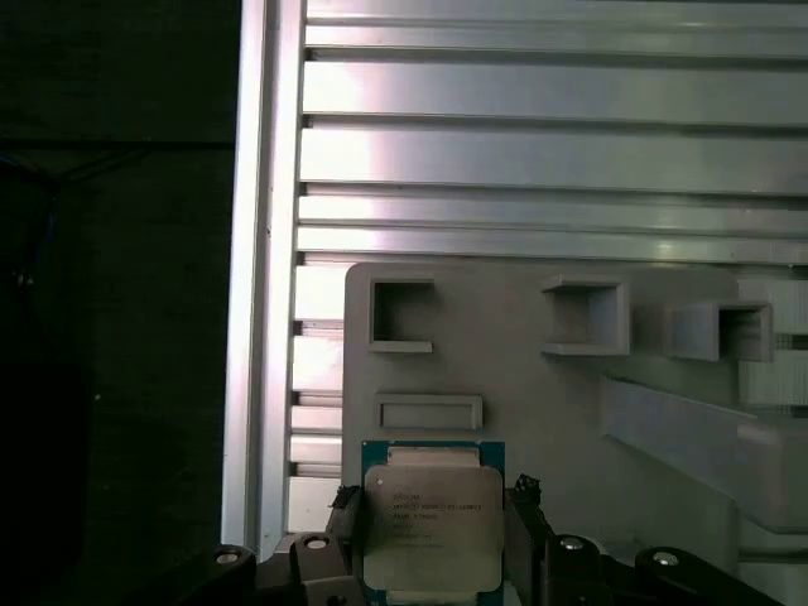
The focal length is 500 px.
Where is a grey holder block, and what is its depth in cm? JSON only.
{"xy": [590, 303], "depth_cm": 27.1}
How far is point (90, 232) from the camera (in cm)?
114.6
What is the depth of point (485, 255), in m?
0.284
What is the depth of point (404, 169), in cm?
28.7
